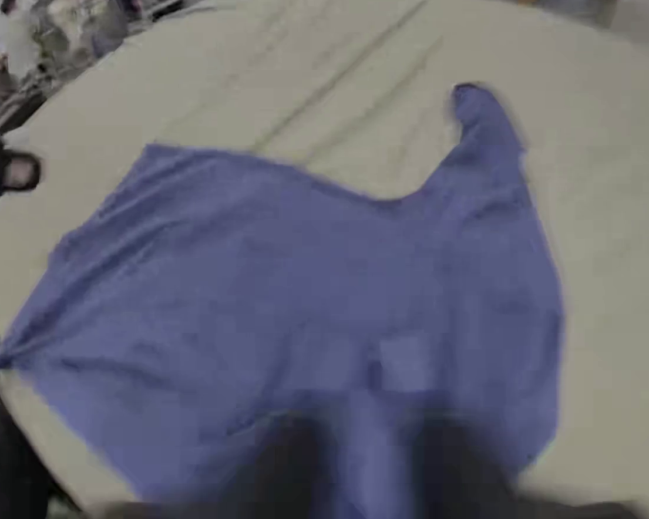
The camera's distance to the surface at x=381, y=332 is greater than its distance to the surface at x=455, y=384 by 3.4 cm.
The camera's distance to the surface at x=626, y=91 is greater than its distance to the surface at x=416, y=381 by 20.5 cm.
The surface at x=393, y=285 lies at roughly 27.5 cm from the camera.
Going straight from the surface at x=416, y=381 to the surface at x=381, y=332 covers 4.8 cm.
